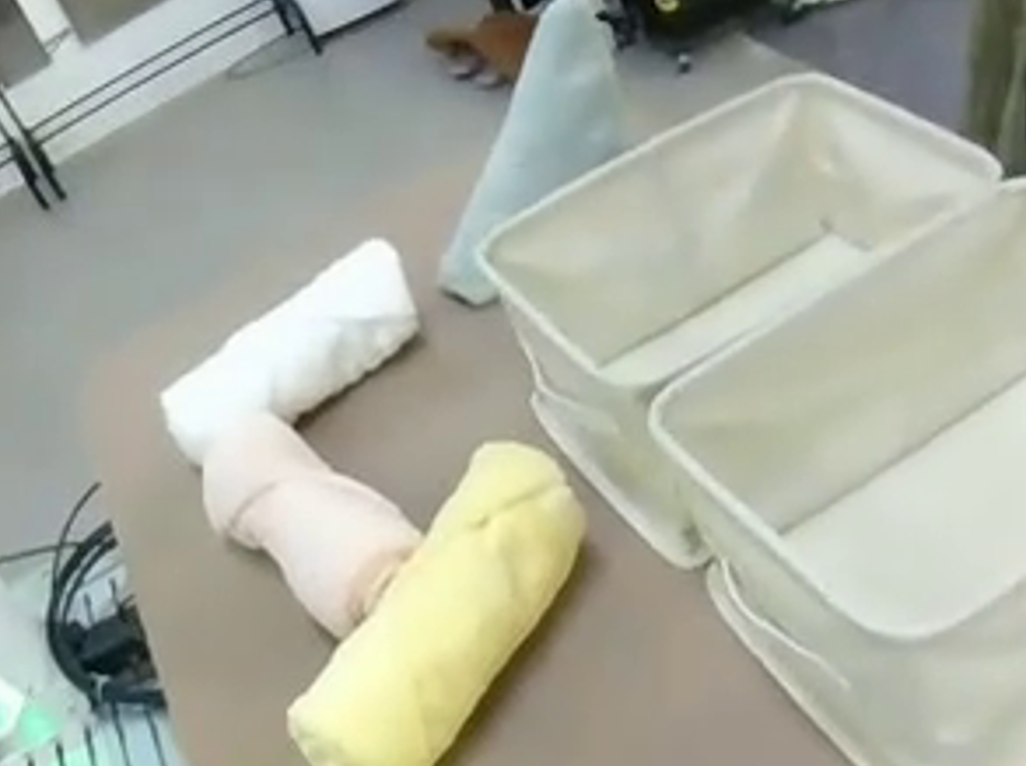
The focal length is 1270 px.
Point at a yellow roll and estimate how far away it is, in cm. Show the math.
Position in the image: (414, 666)
Opposite edges: (389, 583), (502, 666)
Span in pixels = sqrt((502 - 389)^2 + (666 - 583)^2) = 140 px
Actual span ≈ 7.7 cm
Distance = focal length * actual span / span in pixels = 1270 * 7.7 / 140 = 69.8 cm
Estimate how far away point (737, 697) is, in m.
0.664
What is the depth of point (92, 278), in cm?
349.3
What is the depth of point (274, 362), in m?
0.942
